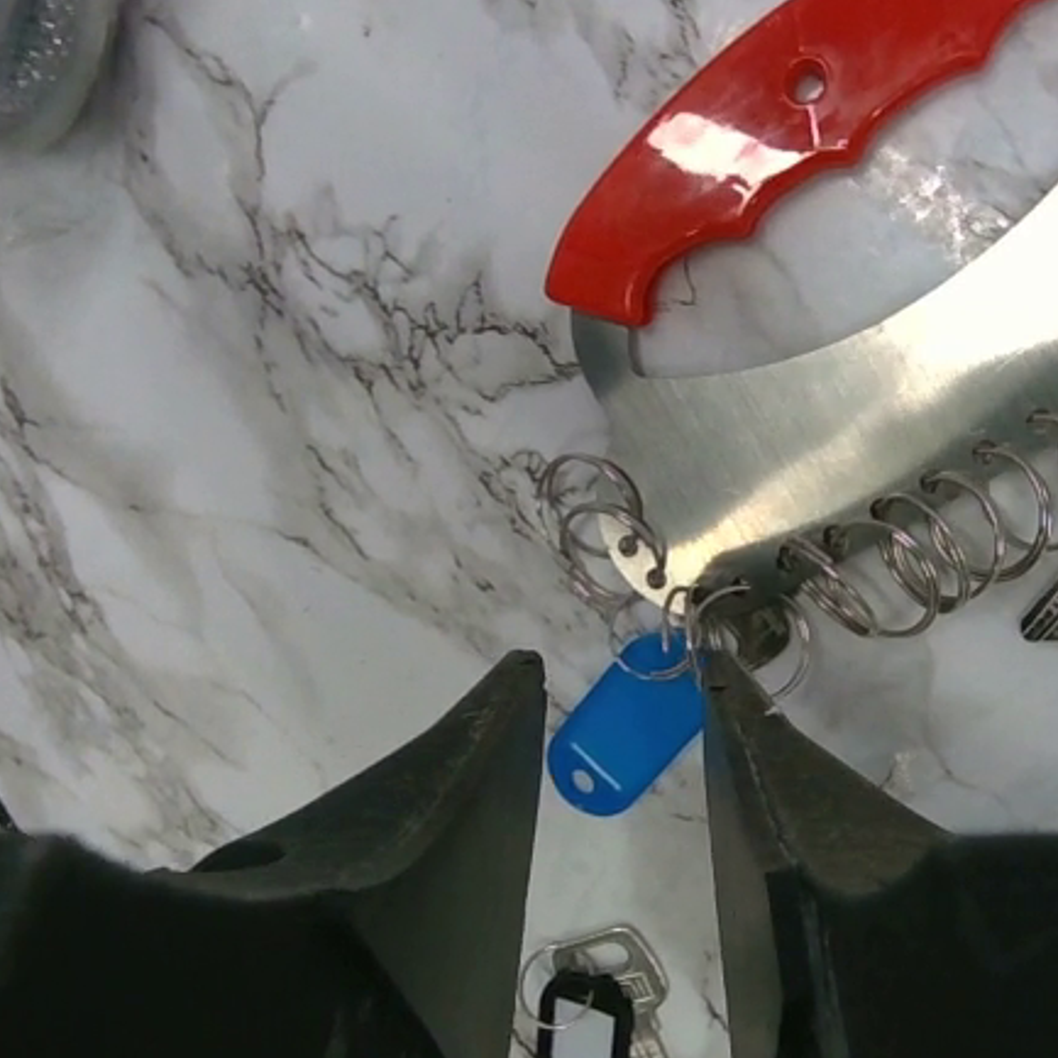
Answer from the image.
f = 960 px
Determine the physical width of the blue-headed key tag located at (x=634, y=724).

0.9 in

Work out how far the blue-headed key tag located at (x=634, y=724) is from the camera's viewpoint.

7.7 in

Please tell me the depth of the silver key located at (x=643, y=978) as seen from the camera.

8.3 in

